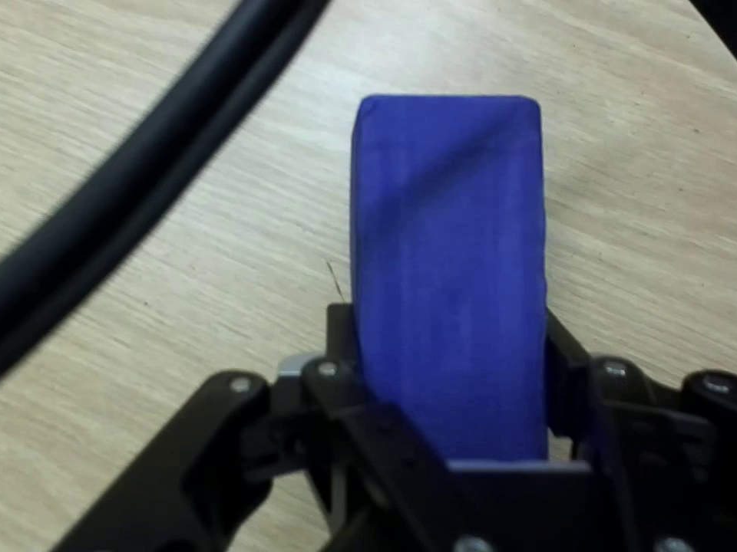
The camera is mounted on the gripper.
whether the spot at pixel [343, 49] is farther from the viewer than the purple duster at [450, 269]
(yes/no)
yes
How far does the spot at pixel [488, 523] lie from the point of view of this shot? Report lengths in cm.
roughly 7.7 cm
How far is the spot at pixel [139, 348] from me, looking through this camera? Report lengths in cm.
roughly 22.3 cm
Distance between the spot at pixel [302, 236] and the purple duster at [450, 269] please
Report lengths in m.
roughly 0.092 m
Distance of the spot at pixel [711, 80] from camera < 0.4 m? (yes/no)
yes
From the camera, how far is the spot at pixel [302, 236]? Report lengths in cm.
roughly 22.2 cm
